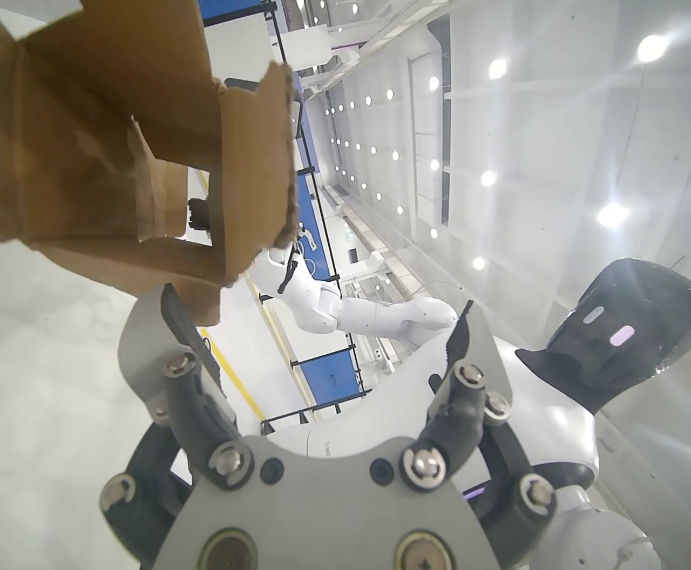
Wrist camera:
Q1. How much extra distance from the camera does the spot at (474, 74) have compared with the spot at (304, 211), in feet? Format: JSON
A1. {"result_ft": 3.0}

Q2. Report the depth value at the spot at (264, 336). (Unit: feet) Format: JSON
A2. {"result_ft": 10.7}

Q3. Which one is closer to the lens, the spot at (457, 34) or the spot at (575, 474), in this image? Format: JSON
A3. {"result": "spot at (575, 474)"}

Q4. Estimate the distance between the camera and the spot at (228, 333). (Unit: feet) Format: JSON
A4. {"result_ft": 7.3}

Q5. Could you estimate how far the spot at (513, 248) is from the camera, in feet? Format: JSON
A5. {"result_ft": 13.9}

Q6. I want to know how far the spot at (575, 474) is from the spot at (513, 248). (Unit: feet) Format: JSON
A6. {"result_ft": 16.0}

